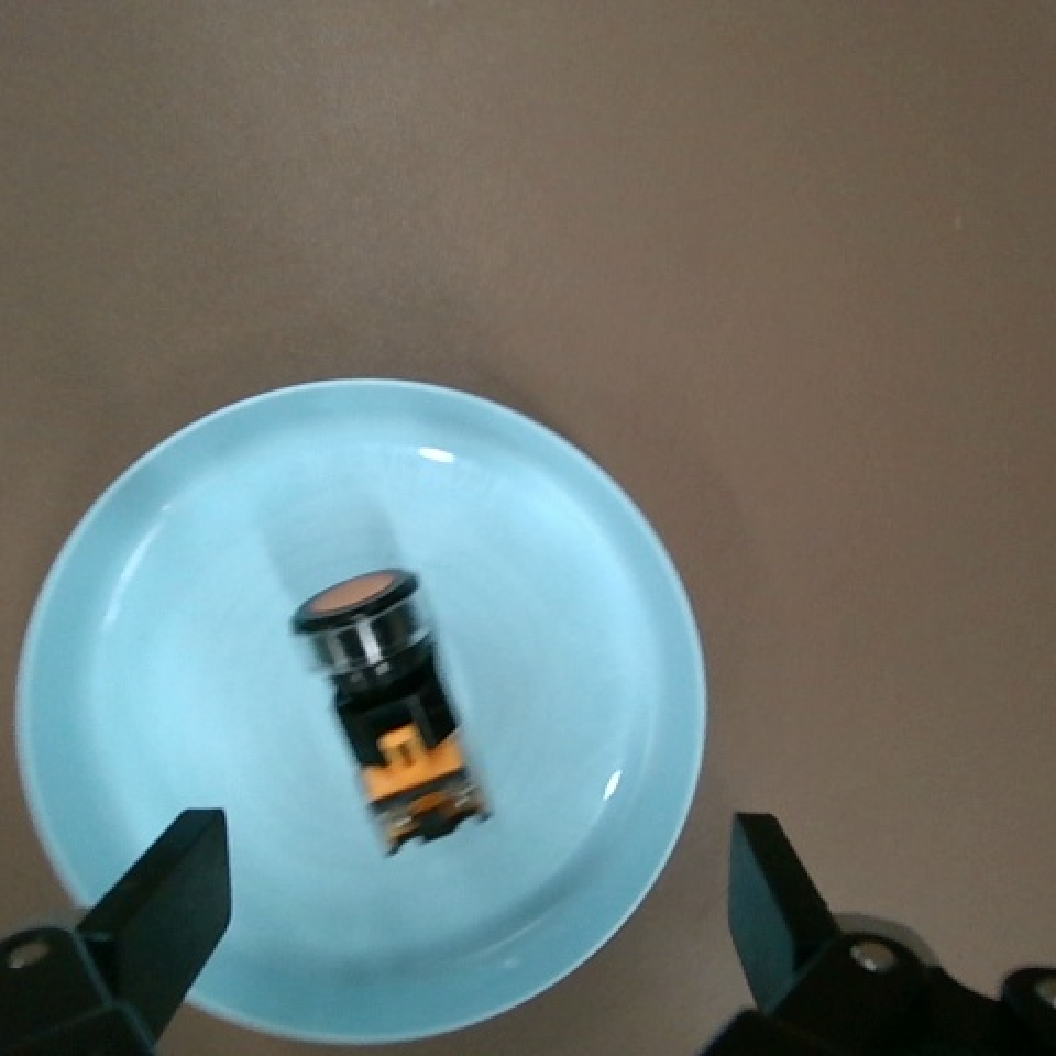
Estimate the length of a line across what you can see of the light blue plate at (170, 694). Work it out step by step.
True span ≈ 18.7 cm
Edge pixels: (111, 486), (617, 926)
Span in pixels = √((617 - 111)² + (926 - 486)²) = 671 px
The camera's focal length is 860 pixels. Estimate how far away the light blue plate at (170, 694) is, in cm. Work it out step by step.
Distance = focal length × true span / span in pixels = 860 × 18.7 / 671 = 24.0 cm
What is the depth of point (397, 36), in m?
0.240
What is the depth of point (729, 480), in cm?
25.8
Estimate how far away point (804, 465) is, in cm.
25.9
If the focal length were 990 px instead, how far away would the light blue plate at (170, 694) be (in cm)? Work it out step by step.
Distance = focal length × true span / span in pixels = 990 × 18.7 / 671 = 27.6 cm
